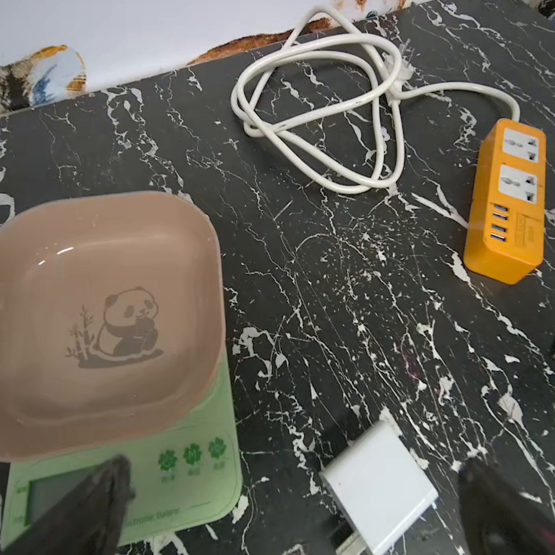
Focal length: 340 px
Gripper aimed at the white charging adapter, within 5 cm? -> nope
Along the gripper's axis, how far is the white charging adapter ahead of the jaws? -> 6.6 cm
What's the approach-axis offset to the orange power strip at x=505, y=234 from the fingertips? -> 20.6 cm
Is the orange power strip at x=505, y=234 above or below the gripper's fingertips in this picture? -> above
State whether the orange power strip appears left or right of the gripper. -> right
